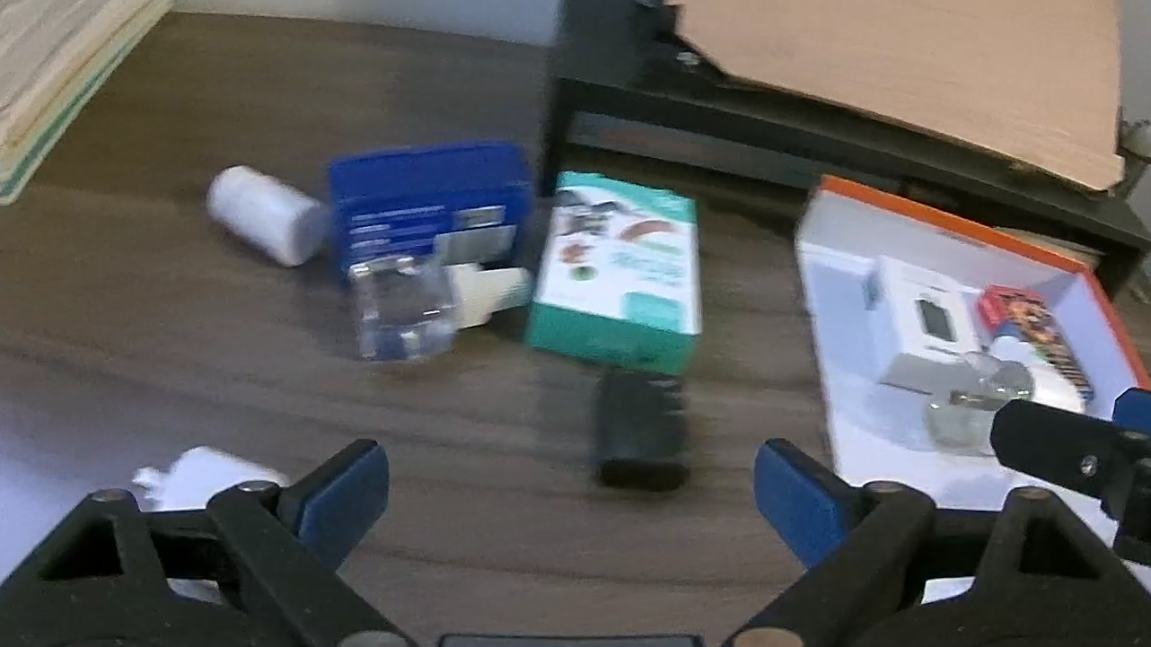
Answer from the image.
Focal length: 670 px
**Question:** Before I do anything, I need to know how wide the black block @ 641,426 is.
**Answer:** 0.038 m.

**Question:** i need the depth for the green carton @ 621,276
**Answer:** 0.296 m.

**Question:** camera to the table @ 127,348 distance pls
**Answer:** 0.249 m.

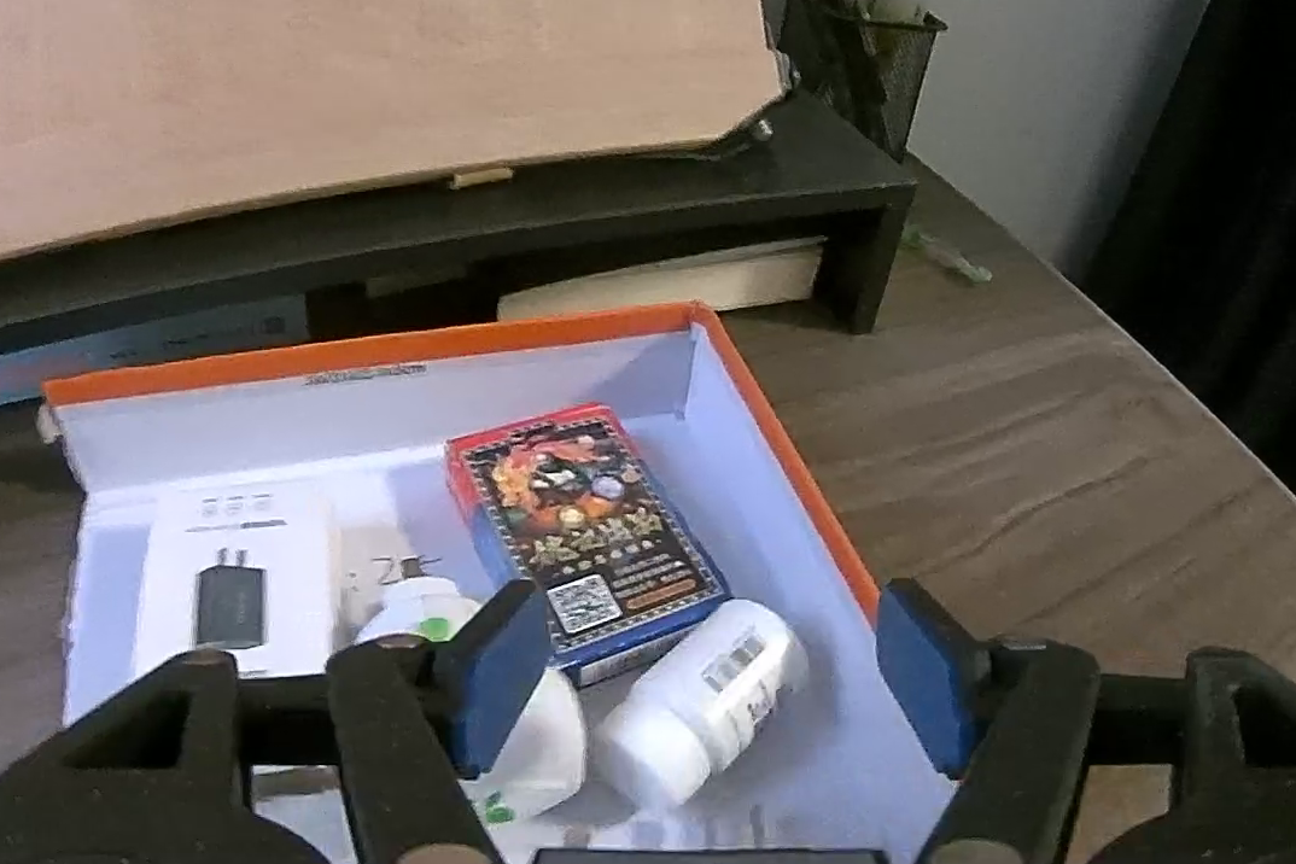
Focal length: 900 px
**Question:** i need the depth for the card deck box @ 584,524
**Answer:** 0.261 m.

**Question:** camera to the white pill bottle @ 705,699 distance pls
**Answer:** 0.211 m.

